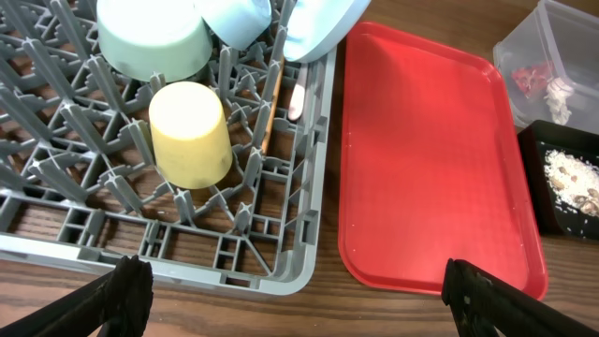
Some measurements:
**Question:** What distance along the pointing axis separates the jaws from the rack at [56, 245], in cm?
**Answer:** 8 centimeters.

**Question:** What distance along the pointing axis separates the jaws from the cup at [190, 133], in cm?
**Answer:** 15 centimeters.

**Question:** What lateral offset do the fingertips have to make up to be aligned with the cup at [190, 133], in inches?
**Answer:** 3 inches left.

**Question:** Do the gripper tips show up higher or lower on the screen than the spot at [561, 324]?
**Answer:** Higher.

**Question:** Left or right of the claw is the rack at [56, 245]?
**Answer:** Left.

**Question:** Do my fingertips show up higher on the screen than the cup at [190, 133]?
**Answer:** No.

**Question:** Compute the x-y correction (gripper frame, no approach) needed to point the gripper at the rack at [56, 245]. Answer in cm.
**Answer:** 16 centimeters left / 6 centimeters down.

